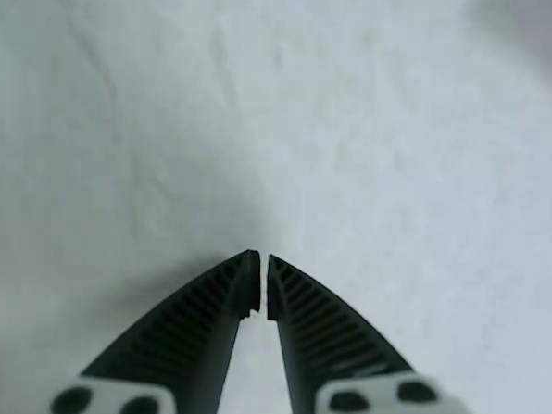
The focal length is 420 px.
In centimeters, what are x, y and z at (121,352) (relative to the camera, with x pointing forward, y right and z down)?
(8.9, -3.3, 3.1)

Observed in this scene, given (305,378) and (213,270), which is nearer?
(305,378)

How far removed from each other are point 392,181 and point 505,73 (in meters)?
0.06

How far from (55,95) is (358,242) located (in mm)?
106

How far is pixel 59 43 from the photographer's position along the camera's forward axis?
0.414 ft

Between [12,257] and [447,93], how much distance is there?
150 millimetres

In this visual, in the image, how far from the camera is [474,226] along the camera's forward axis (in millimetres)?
149

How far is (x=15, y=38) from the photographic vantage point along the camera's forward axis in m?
0.12

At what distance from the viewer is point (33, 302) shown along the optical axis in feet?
0.42

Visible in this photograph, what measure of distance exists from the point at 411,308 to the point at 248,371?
0.06 metres

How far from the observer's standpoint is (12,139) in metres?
0.12

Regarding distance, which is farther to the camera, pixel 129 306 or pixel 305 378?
pixel 129 306

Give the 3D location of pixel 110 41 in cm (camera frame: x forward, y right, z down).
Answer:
(12.8, -5.0, -5.0)

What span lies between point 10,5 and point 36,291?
8.5cm

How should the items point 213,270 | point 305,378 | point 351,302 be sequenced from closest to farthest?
point 305,378 < point 213,270 < point 351,302

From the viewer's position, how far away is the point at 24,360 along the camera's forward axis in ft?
0.42

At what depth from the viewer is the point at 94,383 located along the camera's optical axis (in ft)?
0.25

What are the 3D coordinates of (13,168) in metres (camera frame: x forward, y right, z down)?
(0.125, -0.078, -0.012)

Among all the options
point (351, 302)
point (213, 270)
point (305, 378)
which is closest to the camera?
point (305, 378)

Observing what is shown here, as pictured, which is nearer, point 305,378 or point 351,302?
point 305,378

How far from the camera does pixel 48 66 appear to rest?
126 millimetres

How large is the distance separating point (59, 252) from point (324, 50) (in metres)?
0.10

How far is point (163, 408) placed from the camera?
0.238ft
